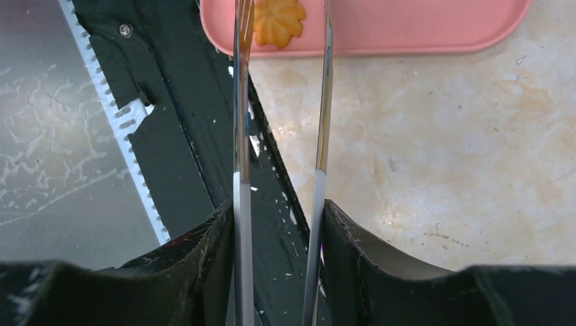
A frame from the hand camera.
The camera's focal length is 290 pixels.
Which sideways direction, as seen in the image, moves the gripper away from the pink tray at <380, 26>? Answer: left
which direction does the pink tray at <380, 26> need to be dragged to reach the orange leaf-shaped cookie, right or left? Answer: left
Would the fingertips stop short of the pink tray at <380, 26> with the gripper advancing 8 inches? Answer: no
